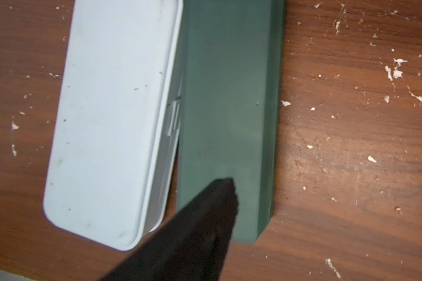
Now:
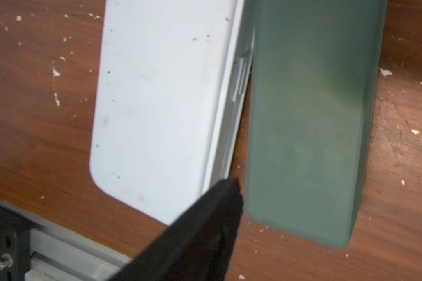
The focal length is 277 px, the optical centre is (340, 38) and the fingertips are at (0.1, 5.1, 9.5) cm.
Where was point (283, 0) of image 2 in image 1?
[205, 56]
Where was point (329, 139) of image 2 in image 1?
[240, 157]
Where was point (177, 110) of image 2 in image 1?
[121, 146]
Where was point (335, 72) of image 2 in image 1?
[244, 106]
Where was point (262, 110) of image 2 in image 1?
[190, 140]
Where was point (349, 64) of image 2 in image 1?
[253, 99]
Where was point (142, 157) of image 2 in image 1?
[91, 188]
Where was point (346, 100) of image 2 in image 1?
[252, 126]
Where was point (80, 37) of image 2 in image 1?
[39, 94]
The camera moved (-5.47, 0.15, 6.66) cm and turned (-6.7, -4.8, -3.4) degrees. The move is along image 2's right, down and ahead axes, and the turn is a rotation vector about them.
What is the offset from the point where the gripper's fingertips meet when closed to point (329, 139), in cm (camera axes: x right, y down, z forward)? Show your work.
Match in image 1: (240, 157)
Lens distortion: small
Without the rotation = (240, 157) rotated by (6.7, 4.8, 3.4) degrees = (263, 113)
Shift in x = 263 - 329 = -66 px
Pixels from centre = 263 - 340 = -77 px
Depth = (focal length * move right - pixels from centre * move ahead) / shift = (277 * (-5.47) - (-77) * 6.66) / (-66) = (-1515.19 - (-512.82)) / (-66) = -1002.37 / (-66) = 15.2 cm
Right of the camera: about -0.6 cm
Down from the camera: about 5.2 cm
From the fingertips = (right, down, depth) - fingertips = (-0.6, 5.2, 15.2) - (0.1, 5.1, 9.5) = (-0.7, 0.1, 5.7) cm
Would closing now pinch that exact spot? no
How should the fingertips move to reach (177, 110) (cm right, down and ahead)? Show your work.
Match in image 1: (121, 146)
Lens distortion: small
Without the rotation = (121, 146) rotated by (6.7, 4.8, 3.4) degrees = (158, 94)
Shift in x = 158 - 177 = -19 px
Pixels from centre = 158 - 340 = -182 px
Depth = (focal length * move right - pixels from centre * move ahead) / shift = (277 * (-5.47) - (-182) * 6.66) / (-19) = (-1515.19 - (-1212.12)) / (-19) = -303.07 / (-19) = 16.0 cm
Right of the camera: about -9.5 cm
Down from the camera: about 3.9 cm
From the fingertips = (right, down, depth) - fingertips = (-9.5, 3.9, 16.0) - (0.1, 5.1, 9.5) = (-9.6, -1.2, 6.5) cm
Would closing now pinch that exact spot? no
